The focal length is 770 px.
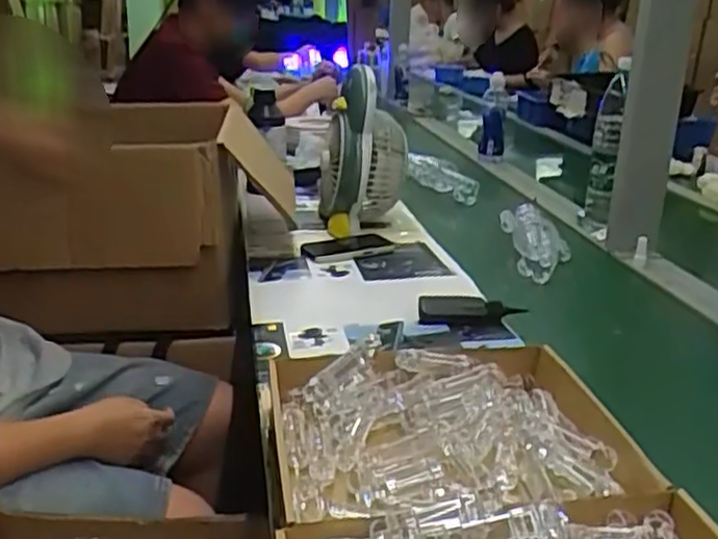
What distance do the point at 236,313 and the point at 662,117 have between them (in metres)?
0.79

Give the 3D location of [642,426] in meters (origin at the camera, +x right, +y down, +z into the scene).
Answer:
(0.420, 0.232, 1.133)

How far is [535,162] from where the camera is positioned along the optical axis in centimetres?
252.7

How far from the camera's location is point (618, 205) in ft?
4.60

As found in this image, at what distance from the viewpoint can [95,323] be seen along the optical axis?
4.058 ft

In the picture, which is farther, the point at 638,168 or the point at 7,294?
the point at 638,168

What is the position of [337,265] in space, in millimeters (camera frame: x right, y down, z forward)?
(-35, -6, 1241)

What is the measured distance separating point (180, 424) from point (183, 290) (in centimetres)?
22.2

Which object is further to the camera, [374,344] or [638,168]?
[638,168]

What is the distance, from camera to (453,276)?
118.3cm

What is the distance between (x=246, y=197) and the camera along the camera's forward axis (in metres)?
1.75

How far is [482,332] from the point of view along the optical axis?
1008mm

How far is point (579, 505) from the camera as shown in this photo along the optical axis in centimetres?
59.4

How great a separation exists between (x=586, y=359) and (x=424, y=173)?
825 millimetres

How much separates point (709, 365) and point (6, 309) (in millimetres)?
1052

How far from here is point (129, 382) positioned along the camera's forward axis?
1.14 meters

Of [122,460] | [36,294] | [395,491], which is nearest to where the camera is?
[395,491]

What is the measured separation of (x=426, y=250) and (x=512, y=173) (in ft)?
2.95

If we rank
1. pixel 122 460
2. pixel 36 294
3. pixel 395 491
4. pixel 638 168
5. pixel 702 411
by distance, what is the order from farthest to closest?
pixel 638 168
pixel 36 294
pixel 702 411
pixel 122 460
pixel 395 491

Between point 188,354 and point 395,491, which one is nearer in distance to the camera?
point 395,491

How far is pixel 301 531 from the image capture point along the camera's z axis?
1.804 ft

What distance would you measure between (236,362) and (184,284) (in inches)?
6.75

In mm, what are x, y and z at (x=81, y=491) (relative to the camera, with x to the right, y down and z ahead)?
(-317, 254, 876)
